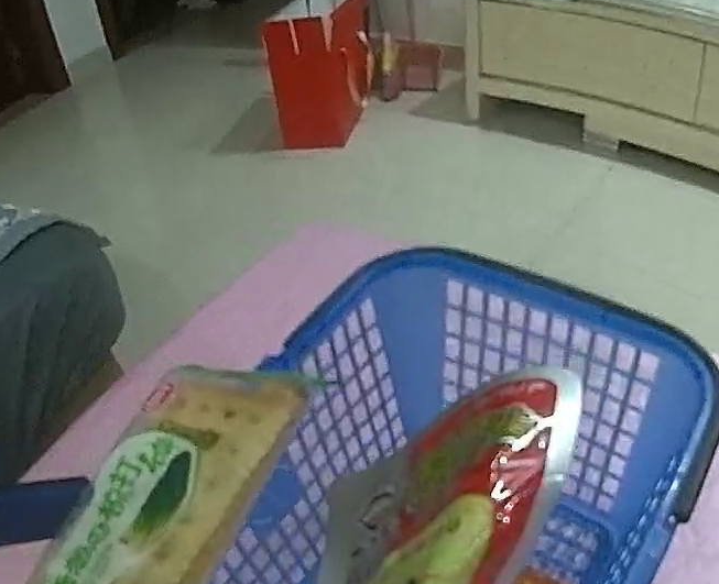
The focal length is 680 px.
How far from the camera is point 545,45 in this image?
1.435m

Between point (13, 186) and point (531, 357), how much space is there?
1.967 metres

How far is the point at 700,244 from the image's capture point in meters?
1.199

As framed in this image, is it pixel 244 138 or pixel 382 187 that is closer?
pixel 382 187

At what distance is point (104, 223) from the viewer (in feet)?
5.040

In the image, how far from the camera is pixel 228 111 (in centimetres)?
194.4

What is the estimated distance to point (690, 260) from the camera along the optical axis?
45.87 inches

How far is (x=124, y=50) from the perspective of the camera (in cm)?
283.5

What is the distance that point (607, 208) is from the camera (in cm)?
131.0

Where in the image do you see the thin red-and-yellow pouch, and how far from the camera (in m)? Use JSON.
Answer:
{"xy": [458, 522], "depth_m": 0.121}

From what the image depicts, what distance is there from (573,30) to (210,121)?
1.030 meters

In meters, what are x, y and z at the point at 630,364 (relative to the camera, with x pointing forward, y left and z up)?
(0.275, -0.117, -0.028)

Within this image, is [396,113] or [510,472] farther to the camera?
[396,113]

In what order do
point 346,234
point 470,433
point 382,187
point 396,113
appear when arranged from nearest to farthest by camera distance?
point 470,433, point 346,234, point 382,187, point 396,113

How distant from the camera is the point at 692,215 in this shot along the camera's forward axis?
1.275 meters

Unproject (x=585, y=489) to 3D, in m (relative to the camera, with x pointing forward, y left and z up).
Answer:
(0.325, -0.118, -0.099)

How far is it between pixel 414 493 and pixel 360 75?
1.675 metres

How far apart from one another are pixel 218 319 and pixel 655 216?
1.062 m
